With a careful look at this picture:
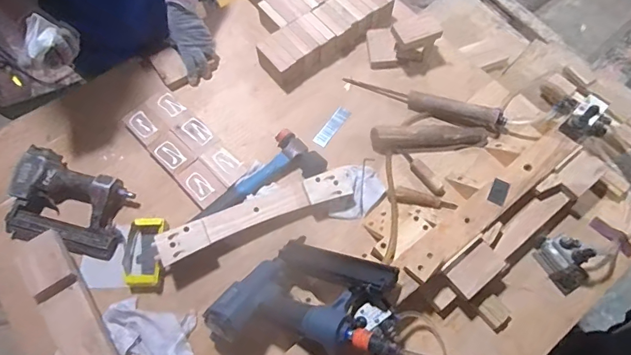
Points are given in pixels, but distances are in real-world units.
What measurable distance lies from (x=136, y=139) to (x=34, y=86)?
4.450 ft

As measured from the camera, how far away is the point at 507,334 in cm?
71.8

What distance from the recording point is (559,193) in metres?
0.78

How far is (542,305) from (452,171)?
29.6 cm

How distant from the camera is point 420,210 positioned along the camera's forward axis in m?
0.80

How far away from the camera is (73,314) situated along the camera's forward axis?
675 millimetres

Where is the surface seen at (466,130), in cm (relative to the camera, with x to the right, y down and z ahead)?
(31.2, -9.7, 84.4)

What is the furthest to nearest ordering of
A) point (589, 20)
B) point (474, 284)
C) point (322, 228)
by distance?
point (589, 20)
point (322, 228)
point (474, 284)

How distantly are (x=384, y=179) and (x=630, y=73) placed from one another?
5.477 feet

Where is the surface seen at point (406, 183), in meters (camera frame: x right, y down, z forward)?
(0.187, 0.013, 0.837)

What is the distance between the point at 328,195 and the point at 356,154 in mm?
117

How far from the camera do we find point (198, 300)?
0.78 meters

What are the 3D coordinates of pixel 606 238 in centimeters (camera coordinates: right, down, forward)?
(54.9, 11.4, 76.9)

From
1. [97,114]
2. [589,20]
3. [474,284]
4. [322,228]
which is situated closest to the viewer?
[474,284]

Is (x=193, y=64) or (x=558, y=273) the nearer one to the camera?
(x=558, y=273)

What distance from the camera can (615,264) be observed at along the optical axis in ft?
2.51

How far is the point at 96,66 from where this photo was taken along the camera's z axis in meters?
1.00

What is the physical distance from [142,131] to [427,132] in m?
0.60

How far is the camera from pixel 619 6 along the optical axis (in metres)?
2.07

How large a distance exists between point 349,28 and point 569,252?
2.114ft

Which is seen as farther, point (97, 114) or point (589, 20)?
point (589, 20)

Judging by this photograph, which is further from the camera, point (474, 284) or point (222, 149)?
point (222, 149)

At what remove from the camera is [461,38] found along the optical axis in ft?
5.54
